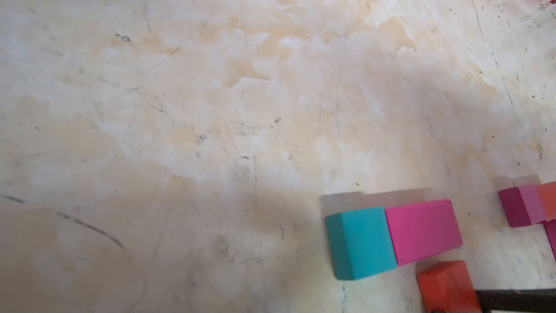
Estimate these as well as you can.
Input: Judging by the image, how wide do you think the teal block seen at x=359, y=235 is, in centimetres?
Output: 3.1 centimetres
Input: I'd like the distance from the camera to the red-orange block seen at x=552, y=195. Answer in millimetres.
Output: 250 millimetres
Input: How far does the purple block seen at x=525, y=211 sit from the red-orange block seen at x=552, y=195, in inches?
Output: 2.3 inches
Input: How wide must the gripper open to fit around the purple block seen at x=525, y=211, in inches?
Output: 1.3 inches
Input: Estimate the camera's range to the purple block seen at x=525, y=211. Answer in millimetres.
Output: 222 millimetres
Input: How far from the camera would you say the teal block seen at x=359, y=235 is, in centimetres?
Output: 13.6 centimetres
